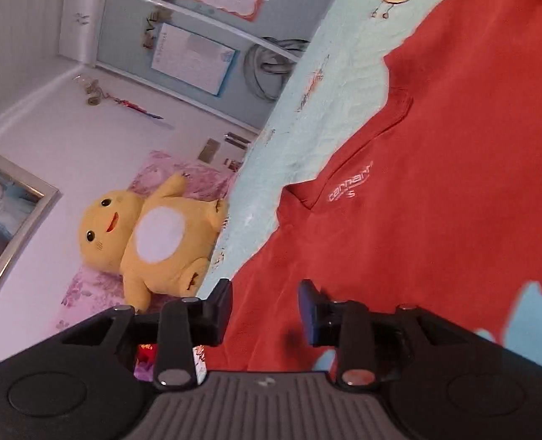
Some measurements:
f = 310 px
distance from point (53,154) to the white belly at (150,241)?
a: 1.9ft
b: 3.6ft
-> b
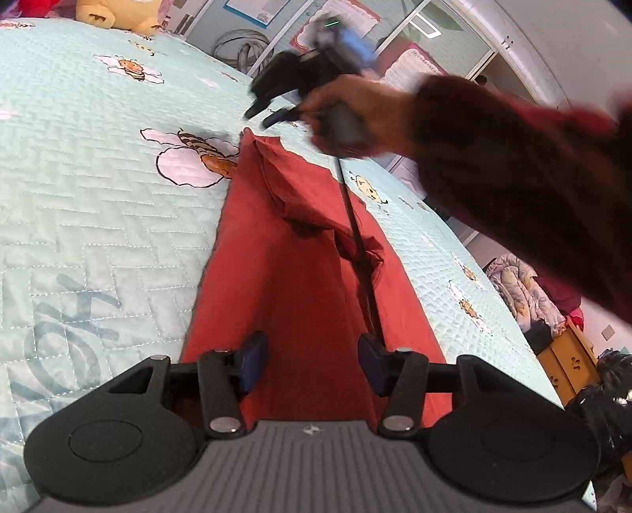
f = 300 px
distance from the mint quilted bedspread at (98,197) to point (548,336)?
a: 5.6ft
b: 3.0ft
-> a
